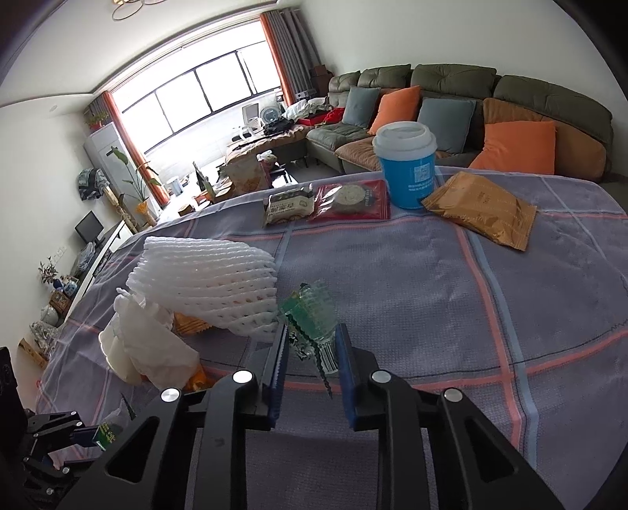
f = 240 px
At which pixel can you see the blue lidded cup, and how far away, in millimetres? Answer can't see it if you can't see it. column 408, row 168, 182 mm
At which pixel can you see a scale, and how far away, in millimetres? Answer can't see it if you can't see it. can't see it
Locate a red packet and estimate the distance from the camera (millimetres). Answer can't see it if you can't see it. column 351, row 199, 241 mm
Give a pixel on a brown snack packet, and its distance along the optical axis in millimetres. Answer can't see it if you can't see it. column 483, row 207, 173 mm
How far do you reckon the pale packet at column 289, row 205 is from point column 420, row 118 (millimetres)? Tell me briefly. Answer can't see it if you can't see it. Looks like 1341 mm.
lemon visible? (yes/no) No
